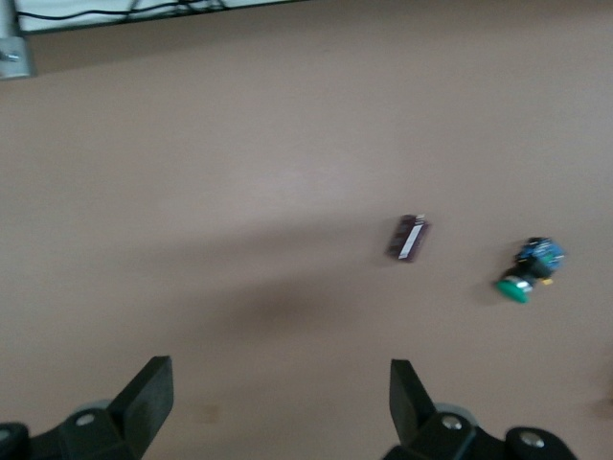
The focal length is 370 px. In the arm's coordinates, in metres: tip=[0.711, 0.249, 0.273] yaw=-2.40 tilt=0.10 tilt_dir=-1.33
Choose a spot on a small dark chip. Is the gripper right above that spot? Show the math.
Small dark chip: at (410, 239)
Going straight down, the gripper lands at: (286, 276)
Offset right in the picture ≈ 0.140 m
Offset up in the picture ≈ 0.042 m
Picture right, in the arm's axes = (cos(yaw), sin(yaw)) = (cos(-2.40), sin(-2.40)) = (-0.737, -0.675)
Picture up, in the arm's axes = (-sin(yaw), cos(yaw)) = (0.675, -0.737)
Move = offset right × picture right + offset up × picture up = 0.140 × (-0.737, -0.675) + 0.042 × (0.675, -0.737) = (-0.075, -0.125) m
Target = tip + move = (0.711, 0.249) + (-0.075, -0.125) = (0.636, 0.124) m
Distance to move = √((-0.075)² + (-0.125)²) = 0.146 m
Lined up (within 0.02 m)? 0.146 ≥ 0.02, so no
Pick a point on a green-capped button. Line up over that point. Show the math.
Green-capped button: at (530, 270)
Going straight down, the gripper lands at: (286, 276)
Offset right in the picture ≈ 0.287 m
Offset up in the picture ≈ 0.002 m
Picture right, in the arm's axes = (cos(yaw), sin(yaw)) = (cos(-2.40), sin(-2.40)) = (-0.737, -0.675)
Picture up, in the arm's axes = (-sin(yaw), cos(yaw)) = (0.675, -0.737)
Move = offset right × picture right + offset up × picture up = 0.287 × (-0.737, -0.675) + 0.002 × (0.675, -0.737) = (-0.210, -0.195) m
Target = tip + move = (0.711, 0.249) + (-0.210, -0.195) = (0.501, 0.054) m
Distance to move = √((-0.210)² + (-0.195)²) = 0.287 m
Lined up before the move (within 0.02 m)? 0.287 ≥ 0.02, so no
